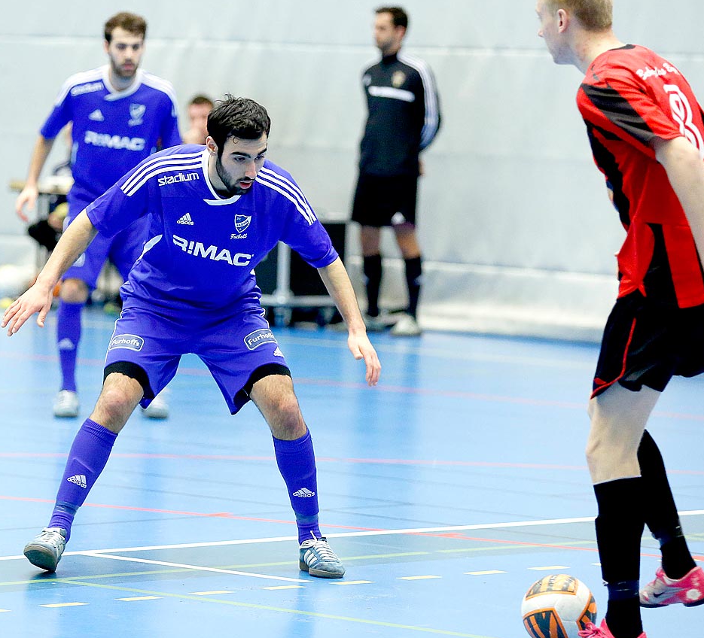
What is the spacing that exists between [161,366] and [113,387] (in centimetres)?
38

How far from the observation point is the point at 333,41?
32840mm

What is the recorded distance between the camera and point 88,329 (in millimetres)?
28967

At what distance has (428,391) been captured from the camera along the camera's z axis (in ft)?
72.8

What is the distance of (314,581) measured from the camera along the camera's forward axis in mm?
10846

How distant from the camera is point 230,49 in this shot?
112 ft

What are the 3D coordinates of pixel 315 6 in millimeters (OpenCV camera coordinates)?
(-357, -3094, 33028)

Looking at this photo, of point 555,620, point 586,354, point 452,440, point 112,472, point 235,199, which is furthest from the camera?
point 586,354

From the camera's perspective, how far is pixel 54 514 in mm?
11085

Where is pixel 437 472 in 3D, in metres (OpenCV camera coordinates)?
(0.40, 0.72, 15.78)

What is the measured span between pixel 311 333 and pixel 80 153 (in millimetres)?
11263

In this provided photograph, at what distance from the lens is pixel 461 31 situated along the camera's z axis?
31.3 m

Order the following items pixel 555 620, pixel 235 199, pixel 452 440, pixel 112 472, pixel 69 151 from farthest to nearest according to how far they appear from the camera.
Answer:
pixel 69 151 > pixel 452 440 > pixel 112 472 > pixel 235 199 > pixel 555 620

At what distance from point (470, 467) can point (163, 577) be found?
18.1 feet

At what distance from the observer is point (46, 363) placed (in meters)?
24.1

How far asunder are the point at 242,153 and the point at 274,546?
5.82 ft

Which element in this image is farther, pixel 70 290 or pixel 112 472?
pixel 70 290

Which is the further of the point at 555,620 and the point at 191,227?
the point at 191,227

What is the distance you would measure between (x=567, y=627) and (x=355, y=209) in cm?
2119

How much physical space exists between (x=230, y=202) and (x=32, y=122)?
25.9 meters

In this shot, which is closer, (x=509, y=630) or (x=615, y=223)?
(x=509, y=630)

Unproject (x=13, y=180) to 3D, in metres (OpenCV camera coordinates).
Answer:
(-3.77, -1.55, 37.18)

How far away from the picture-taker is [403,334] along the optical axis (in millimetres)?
30045
